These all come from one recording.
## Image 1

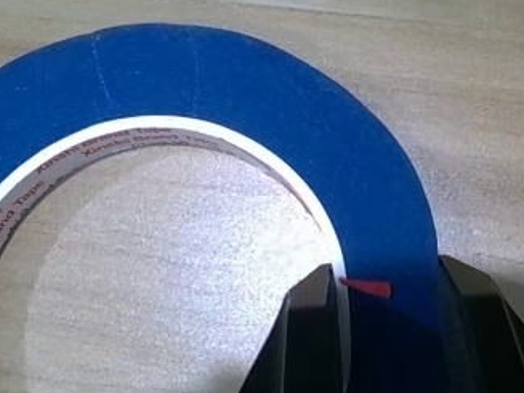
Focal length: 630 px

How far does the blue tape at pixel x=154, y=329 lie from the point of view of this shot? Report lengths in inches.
roughly 6.1 inches
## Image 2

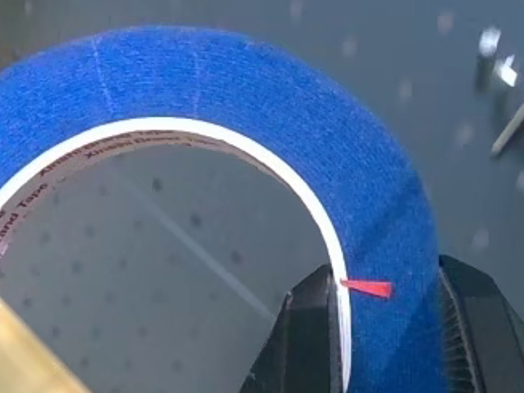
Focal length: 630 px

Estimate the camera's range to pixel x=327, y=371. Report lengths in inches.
roughly 3.6 inches
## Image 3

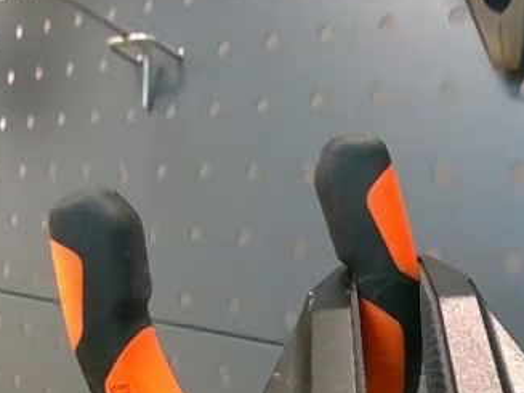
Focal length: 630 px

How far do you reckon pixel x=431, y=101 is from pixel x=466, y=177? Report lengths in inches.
roughly 1.1 inches
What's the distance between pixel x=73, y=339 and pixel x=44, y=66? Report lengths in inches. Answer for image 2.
roughly 9.8 inches
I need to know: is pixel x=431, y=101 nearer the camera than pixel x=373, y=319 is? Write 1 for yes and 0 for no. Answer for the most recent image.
0
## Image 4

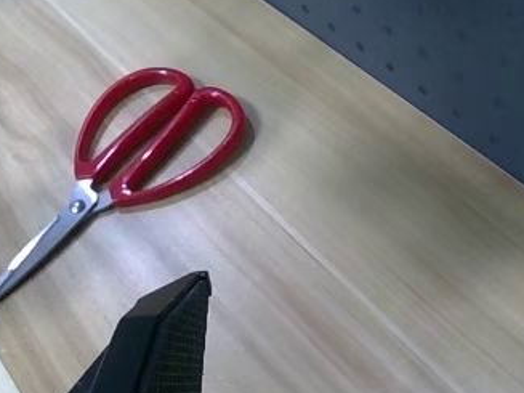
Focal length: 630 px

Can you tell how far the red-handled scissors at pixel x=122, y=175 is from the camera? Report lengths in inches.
roughly 12.6 inches
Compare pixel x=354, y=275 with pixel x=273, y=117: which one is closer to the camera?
pixel x=354, y=275
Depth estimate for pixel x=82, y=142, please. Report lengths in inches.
roughly 13.4 inches
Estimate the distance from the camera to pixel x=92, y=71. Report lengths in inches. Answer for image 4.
roughly 15.0 inches
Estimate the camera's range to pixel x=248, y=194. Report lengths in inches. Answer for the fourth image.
roughly 12.1 inches
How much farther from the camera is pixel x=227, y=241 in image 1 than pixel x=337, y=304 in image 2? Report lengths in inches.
1.8 inches
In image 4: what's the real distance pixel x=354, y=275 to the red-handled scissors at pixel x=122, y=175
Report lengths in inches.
roughly 4.9 inches
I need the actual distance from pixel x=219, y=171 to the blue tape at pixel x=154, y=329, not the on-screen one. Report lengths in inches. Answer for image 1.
roughly 1.7 inches
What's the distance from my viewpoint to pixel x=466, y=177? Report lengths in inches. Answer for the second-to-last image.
roughly 6.9 inches
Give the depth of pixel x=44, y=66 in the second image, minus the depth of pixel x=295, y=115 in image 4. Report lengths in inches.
-8.1 inches
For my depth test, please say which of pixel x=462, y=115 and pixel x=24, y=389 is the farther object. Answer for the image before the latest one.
pixel x=24, y=389
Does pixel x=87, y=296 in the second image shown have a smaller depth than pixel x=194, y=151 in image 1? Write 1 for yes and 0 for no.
0
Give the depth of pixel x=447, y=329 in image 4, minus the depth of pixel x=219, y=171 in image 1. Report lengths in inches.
3.4 inches
